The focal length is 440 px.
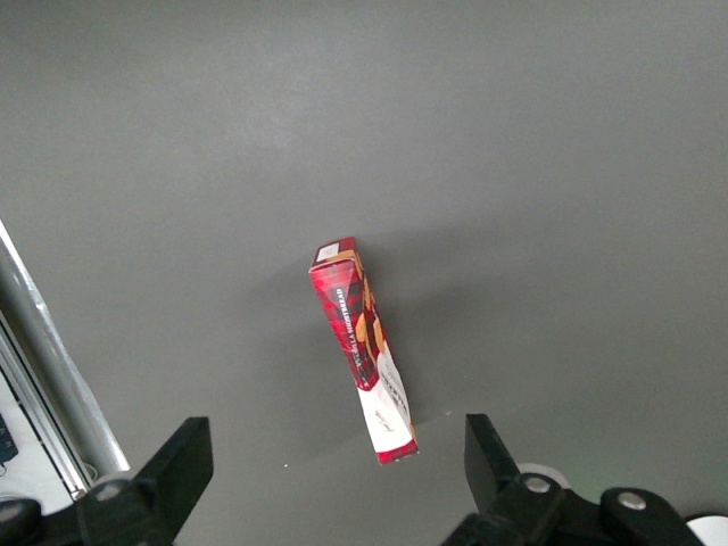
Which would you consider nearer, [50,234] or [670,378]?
[50,234]

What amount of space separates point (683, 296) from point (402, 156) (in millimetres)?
375

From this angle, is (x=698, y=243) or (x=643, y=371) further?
(x=643, y=371)

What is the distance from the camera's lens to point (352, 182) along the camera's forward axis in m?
0.468

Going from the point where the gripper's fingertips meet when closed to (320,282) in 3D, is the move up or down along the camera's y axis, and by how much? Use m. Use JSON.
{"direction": "up", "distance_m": 0.049}

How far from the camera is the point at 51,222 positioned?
1.514 feet

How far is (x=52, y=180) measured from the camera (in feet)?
1.481

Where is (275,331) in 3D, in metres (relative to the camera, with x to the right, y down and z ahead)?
(-0.105, 0.060, 0.506)

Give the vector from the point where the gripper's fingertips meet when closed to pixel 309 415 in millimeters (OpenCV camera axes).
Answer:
(-58, 114, 372)

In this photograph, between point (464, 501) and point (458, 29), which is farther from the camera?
point (464, 501)

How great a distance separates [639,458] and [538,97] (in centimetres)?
47.9

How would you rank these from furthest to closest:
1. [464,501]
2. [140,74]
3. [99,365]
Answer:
[464,501] > [99,365] > [140,74]

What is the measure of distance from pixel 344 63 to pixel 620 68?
11.24 inches

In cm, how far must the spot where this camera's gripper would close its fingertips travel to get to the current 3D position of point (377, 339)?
31.8

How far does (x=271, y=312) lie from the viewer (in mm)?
500

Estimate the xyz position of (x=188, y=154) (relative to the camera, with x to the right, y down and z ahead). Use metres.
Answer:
(-0.184, -0.129, 0.452)

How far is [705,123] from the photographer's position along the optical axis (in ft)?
1.548

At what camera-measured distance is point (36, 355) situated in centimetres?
49.4

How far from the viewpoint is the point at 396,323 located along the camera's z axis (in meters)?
0.512

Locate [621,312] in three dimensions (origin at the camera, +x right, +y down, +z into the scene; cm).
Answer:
(30.3, 4.0, 52.3)

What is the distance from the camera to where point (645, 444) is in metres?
0.573

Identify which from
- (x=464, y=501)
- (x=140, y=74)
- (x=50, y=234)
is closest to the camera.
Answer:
(x=140, y=74)

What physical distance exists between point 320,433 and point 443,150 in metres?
0.363

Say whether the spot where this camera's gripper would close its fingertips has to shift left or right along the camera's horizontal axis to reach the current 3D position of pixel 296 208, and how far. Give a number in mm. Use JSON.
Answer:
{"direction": "left", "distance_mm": 64}

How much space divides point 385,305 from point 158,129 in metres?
0.301

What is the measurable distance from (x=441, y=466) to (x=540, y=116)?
1.423 ft

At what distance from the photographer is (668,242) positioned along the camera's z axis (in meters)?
0.504
